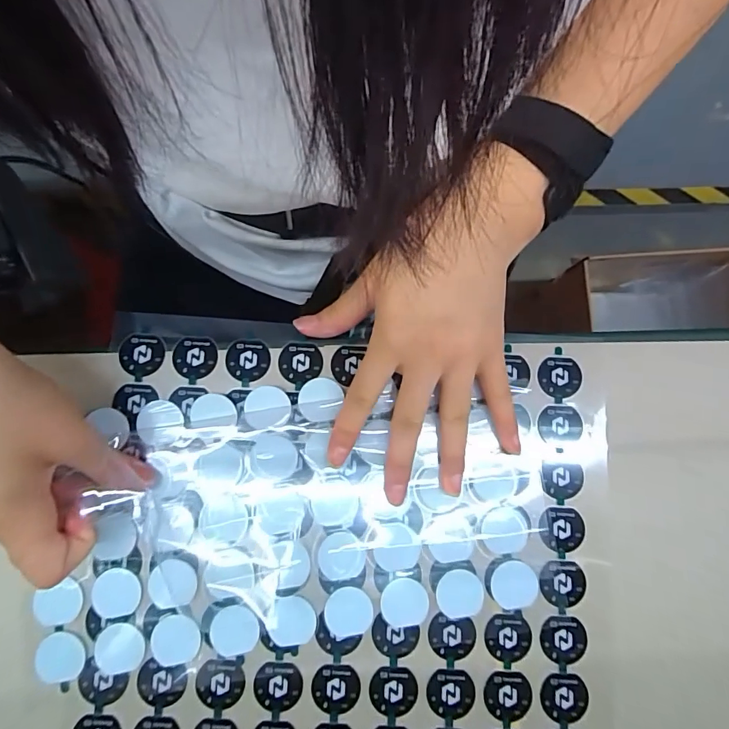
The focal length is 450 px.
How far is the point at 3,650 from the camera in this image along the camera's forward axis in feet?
1.529

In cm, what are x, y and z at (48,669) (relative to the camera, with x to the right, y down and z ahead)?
(-15.9, 15.3, 22.5)

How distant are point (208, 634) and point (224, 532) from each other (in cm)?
5.0

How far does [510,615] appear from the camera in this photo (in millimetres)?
234

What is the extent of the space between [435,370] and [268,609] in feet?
0.462

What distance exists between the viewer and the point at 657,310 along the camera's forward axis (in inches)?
32.95

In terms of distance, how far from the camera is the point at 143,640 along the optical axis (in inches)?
8.95

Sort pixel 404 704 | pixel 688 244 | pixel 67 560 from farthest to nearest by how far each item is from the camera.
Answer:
1. pixel 688 244
2. pixel 404 704
3. pixel 67 560

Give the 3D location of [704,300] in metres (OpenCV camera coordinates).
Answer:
(0.610, -0.115, 0.812)

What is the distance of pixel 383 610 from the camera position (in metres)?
0.233

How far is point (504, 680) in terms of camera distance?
0.754 ft

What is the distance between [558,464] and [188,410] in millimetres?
204

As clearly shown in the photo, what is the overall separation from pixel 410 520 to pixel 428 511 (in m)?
0.011

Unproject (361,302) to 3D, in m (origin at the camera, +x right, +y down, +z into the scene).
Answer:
(-0.002, -0.033, 0.240)

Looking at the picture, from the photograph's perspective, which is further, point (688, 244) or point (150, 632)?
point (688, 244)

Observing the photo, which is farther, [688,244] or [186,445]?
[688,244]

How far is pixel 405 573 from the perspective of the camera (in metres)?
0.236

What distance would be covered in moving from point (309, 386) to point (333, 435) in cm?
3.0

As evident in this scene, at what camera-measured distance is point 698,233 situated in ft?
3.550

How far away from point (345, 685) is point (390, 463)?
114 millimetres

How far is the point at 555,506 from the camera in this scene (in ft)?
0.803

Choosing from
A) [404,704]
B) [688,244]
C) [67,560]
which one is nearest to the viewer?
[67,560]

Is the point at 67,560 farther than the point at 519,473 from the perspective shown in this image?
No
